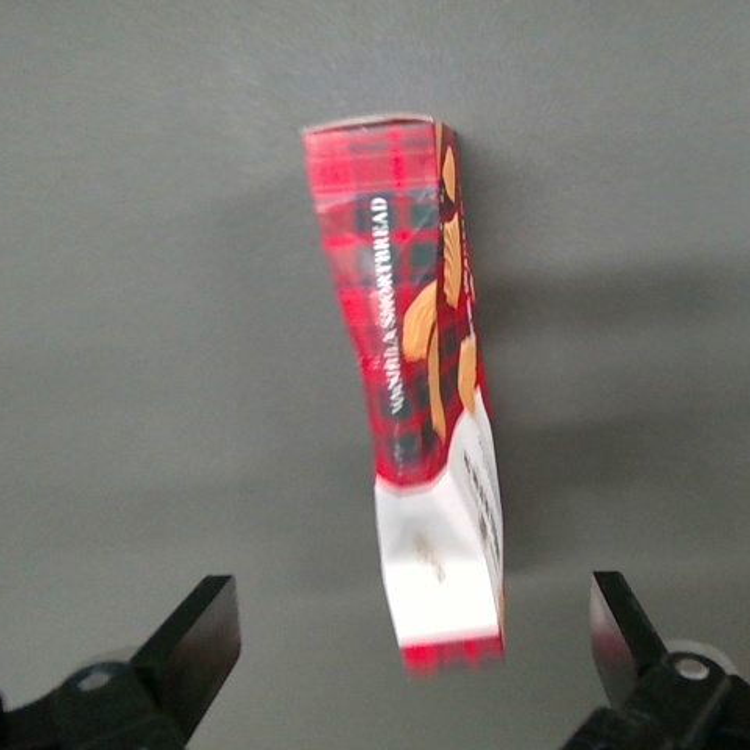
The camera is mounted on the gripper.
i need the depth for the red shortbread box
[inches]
6.7 inches.
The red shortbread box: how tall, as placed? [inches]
4.4 inches.
